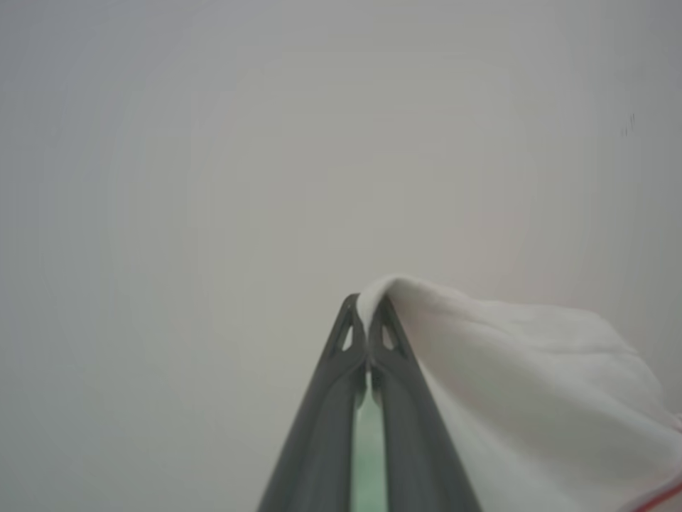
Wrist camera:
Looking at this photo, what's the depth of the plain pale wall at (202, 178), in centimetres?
22 centimetres
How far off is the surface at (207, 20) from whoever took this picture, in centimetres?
22 centimetres
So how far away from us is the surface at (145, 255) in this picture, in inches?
9 inches
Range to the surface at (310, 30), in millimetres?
216 millimetres
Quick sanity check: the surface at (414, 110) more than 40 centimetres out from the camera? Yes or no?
no
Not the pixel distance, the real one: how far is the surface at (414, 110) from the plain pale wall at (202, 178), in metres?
0.13 metres
